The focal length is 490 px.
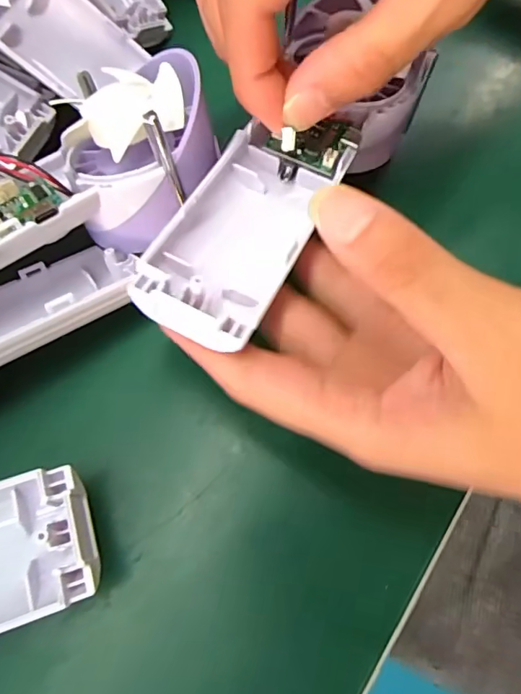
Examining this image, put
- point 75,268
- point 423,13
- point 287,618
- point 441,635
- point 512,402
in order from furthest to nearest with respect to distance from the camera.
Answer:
point 287,618, point 441,635, point 75,268, point 423,13, point 512,402

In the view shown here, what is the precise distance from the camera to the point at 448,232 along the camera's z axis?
0.225 meters

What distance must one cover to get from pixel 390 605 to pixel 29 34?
1.286ft

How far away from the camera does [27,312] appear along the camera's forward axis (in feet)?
0.634

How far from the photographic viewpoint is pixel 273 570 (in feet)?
1.218

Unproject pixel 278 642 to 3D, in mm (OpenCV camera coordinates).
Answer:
(11, 190, 314)

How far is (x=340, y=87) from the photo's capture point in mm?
157

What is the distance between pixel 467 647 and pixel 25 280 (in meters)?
0.316

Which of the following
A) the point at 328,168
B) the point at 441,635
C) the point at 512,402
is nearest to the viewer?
the point at 512,402

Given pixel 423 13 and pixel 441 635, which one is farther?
pixel 441 635

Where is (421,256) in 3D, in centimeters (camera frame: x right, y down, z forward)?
(4.3, -2.4, 12.9)

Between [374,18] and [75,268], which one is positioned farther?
[75,268]

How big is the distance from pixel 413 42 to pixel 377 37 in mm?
11

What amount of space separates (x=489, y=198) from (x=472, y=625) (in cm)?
24.7

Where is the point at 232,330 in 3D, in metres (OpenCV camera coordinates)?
(-0.009, -0.005, 0.150)

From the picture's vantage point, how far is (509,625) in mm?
293

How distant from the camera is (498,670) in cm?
29.4

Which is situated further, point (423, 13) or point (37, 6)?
point (37, 6)

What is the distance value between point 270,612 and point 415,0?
348 mm

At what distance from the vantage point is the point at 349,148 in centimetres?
18.6

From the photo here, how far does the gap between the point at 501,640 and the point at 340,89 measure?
31.5 cm

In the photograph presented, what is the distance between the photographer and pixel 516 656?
0.957 ft

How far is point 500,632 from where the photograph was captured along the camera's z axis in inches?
11.52
